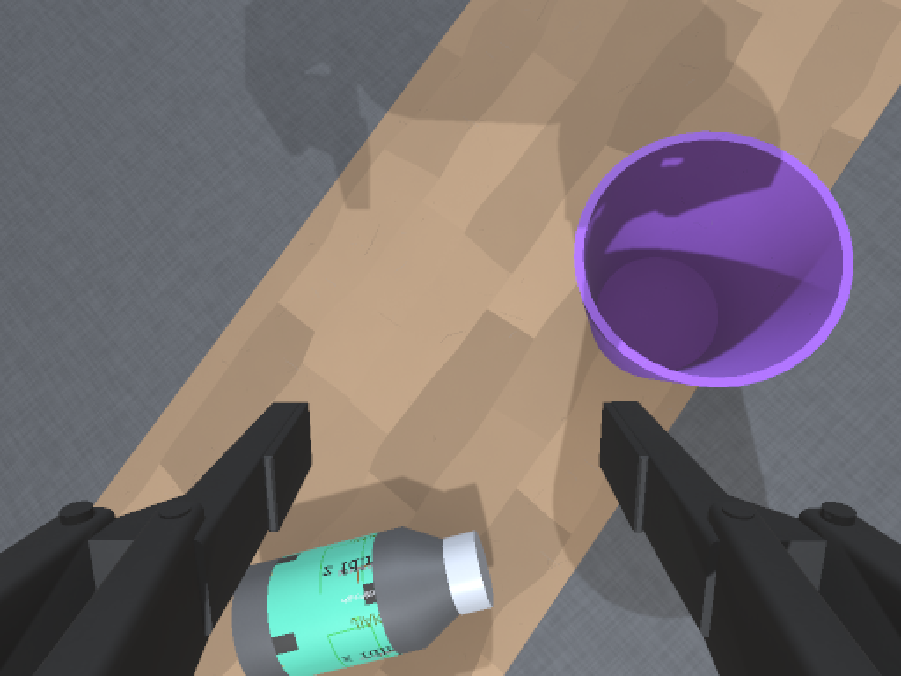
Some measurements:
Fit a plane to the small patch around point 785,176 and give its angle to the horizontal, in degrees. 81
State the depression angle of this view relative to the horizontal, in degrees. 77
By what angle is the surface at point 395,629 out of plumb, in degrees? 64
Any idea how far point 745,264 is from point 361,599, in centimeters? 19.9
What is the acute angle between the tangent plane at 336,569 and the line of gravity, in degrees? 49
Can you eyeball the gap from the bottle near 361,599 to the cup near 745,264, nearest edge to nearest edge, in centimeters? 9.0
